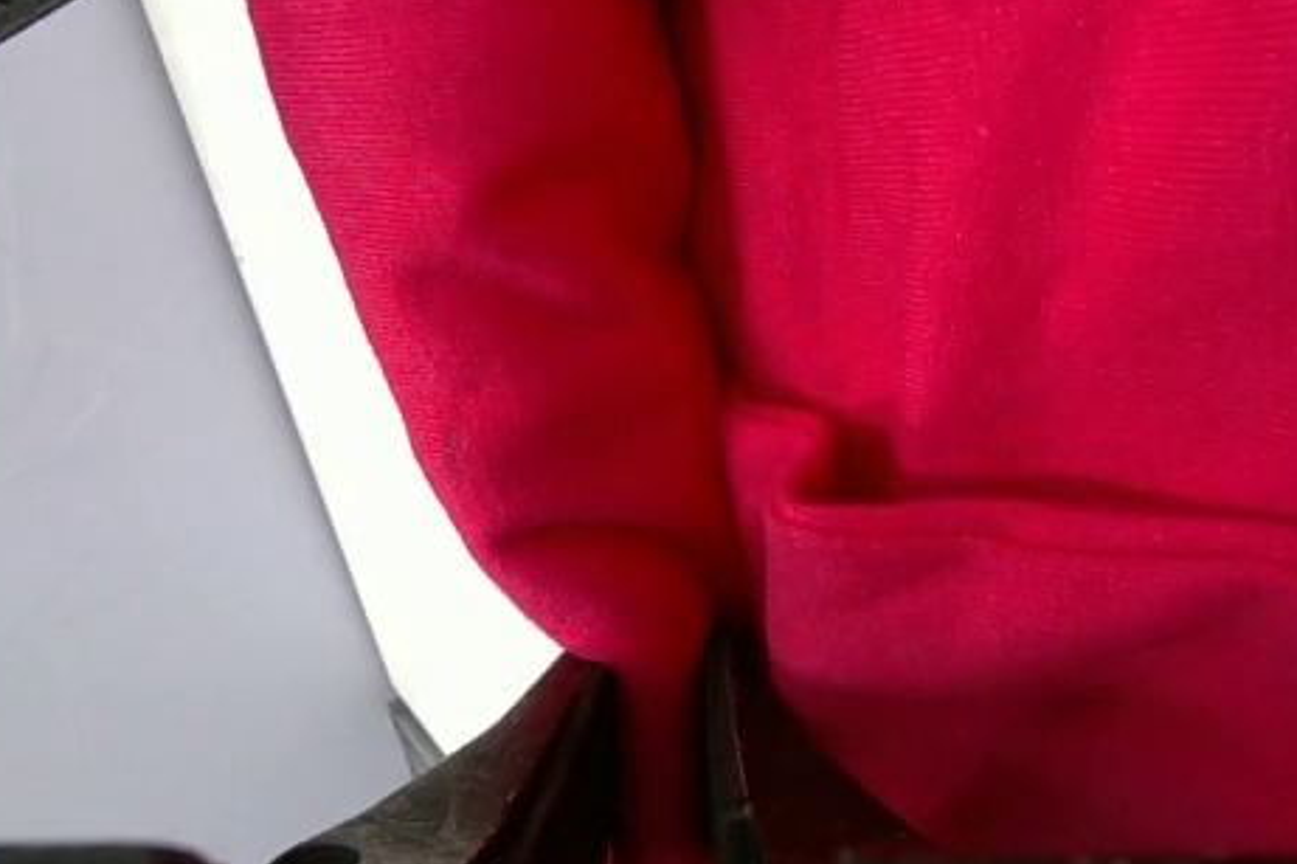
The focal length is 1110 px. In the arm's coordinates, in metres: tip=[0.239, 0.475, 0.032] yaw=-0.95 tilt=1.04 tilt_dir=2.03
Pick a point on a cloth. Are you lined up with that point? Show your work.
Cloth: at (1135, 274)
Spot straight below the gripper: (713, 636)
Error right in the image ~ 0.046 m
Error up in the image ~ 0.076 m
Image right, in the arm's axes = (cos(yaw), sin(yaw)) = (cos(-0.95), sin(-0.95)) = (0.582, -0.813)
Image up, in the arm's axes = (-sin(yaw), cos(yaw)) = (0.813, 0.582)
Move = error right * image right + error up * image up = 0.046 * (0.582, -0.813) + 0.076 * (0.813, 0.582) = (0.089, 0.007) m
Goal = tip + move = (0.239, 0.475) + (0.089, 0.007) = (0.328, 0.482) m
Distance to move = sqrt(0.089**2 + 0.007**2) = 0.089 m
Lined up (within 0.02 m)? 0.089 >= 0.02, so no
